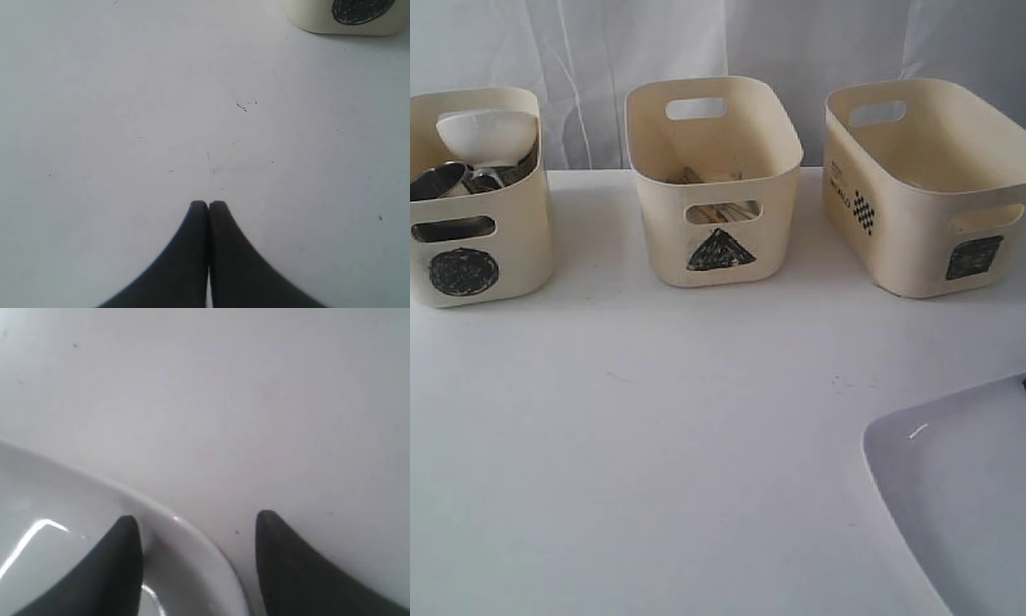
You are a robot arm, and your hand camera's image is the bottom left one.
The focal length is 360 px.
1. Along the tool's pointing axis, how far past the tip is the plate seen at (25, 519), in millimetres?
25 millimetres in the pointing direction.
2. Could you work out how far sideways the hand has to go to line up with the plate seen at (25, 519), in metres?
I'd say 0.064 metres to the left.
